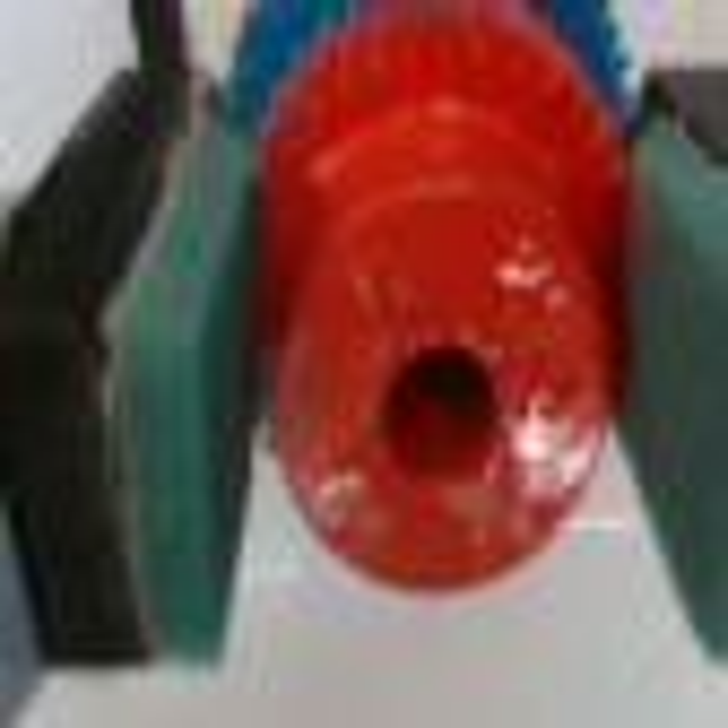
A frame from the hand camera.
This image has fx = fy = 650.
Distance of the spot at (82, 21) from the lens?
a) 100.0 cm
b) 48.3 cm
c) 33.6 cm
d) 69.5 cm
c
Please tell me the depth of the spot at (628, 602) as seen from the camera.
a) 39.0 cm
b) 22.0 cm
a
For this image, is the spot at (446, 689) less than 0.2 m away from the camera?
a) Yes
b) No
b
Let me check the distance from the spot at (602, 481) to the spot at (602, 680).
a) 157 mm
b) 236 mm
a
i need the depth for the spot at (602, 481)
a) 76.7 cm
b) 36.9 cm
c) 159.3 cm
b
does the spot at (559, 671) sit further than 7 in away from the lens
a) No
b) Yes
b
